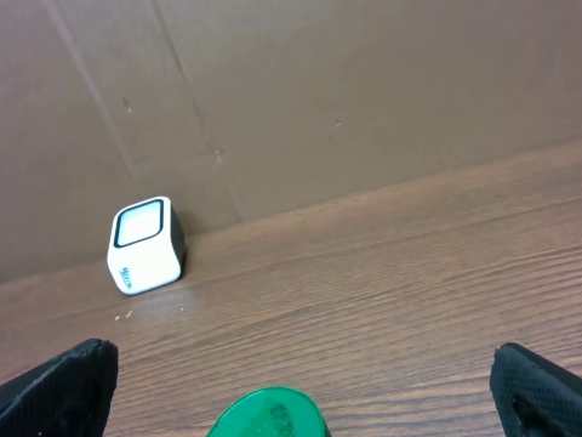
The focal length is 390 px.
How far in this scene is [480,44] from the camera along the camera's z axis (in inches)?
20.21

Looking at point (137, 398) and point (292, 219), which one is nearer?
point (137, 398)

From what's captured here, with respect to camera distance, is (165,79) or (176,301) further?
(165,79)

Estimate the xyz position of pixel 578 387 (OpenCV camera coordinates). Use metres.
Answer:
(0.051, 0.030, 0.067)

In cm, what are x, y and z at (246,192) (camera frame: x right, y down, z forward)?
(-7.1, -4.2, 64.1)

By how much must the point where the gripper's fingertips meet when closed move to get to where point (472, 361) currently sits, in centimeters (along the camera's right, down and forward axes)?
(13.4, 7.4, 19.8)

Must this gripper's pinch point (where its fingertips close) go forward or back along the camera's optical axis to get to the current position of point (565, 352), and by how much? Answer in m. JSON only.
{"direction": "forward", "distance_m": 0.179}

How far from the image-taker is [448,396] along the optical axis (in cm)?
27.3

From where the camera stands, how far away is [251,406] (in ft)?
0.707

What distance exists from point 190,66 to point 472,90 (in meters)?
0.399

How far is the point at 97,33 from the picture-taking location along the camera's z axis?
0.553 meters

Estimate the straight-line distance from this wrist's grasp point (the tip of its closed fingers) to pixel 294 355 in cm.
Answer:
27.6

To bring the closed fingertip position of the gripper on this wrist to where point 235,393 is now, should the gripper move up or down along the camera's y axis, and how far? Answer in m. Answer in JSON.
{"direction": "down", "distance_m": 0.115}

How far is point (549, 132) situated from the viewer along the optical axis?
55.7cm

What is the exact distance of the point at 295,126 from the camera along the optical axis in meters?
0.587

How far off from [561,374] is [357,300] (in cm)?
32.8

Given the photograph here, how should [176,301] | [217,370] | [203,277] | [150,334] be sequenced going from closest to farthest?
[217,370] → [150,334] → [176,301] → [203,277]

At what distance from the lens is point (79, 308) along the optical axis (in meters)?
0.563

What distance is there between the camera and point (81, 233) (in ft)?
2.316

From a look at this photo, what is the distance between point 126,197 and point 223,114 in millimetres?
224

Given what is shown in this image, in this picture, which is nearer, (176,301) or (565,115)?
(176,301)

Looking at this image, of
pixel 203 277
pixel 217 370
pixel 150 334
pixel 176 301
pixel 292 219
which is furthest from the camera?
pixel 292 219

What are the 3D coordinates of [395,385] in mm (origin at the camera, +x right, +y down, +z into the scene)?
(80, 126, 295)

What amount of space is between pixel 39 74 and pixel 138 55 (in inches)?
6.20

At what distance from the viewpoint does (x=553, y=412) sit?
7.0 cm

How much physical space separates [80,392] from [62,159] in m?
0.662

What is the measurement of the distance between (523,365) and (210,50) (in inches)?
22.13
